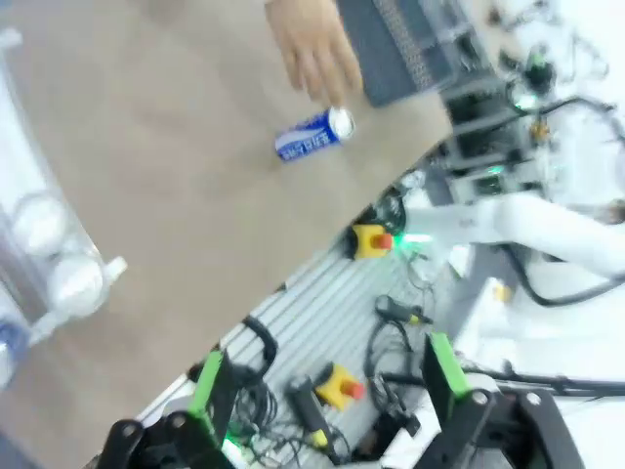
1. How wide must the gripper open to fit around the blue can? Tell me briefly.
It measures about 0.049 m.
